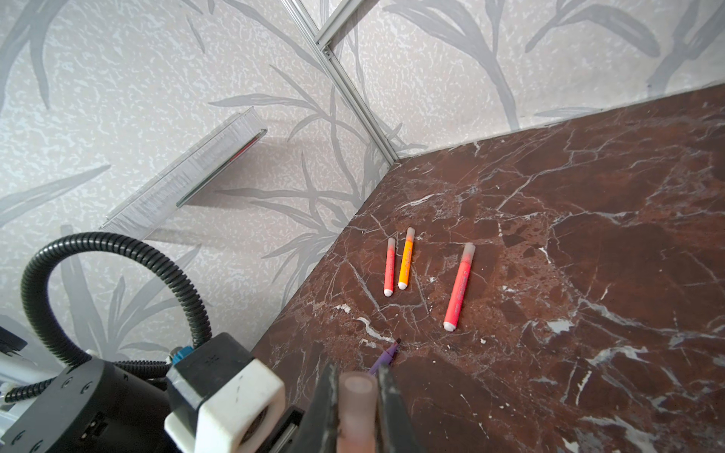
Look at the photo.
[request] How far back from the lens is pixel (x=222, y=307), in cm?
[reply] Depth: 65.4cm.
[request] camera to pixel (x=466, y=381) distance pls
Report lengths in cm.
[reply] Approximately 28.7cm.
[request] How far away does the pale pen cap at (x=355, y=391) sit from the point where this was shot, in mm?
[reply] Roughly 76mm from the viewpoint.
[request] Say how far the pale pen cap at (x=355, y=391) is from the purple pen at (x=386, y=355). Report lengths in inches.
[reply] Approximately 12.3in.
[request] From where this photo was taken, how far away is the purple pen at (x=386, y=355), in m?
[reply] Approximately 0.361m.
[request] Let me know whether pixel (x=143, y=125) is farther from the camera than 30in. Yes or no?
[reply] no
